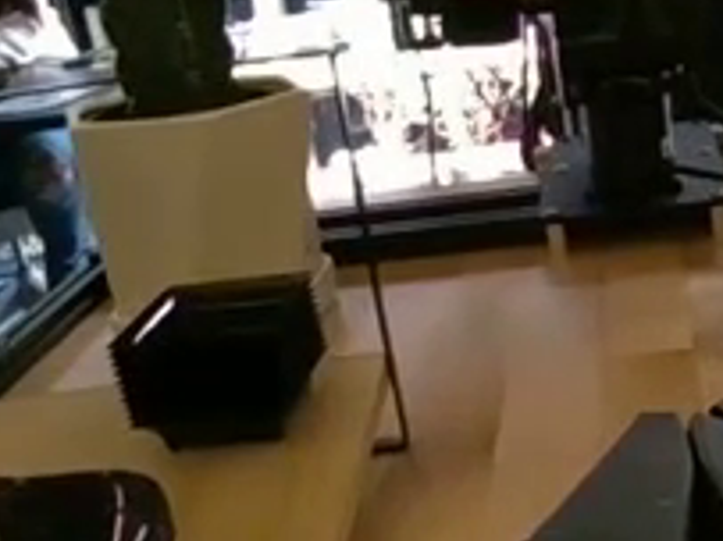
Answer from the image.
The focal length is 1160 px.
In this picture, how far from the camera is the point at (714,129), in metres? about 0.814 metres
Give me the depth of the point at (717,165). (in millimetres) about 752 millimetres
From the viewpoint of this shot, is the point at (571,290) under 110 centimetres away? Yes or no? yes
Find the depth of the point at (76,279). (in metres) about 0.792 metres
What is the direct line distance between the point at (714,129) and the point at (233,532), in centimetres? about 54.1 centimetres
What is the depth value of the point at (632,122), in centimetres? about 73.7 centimetres
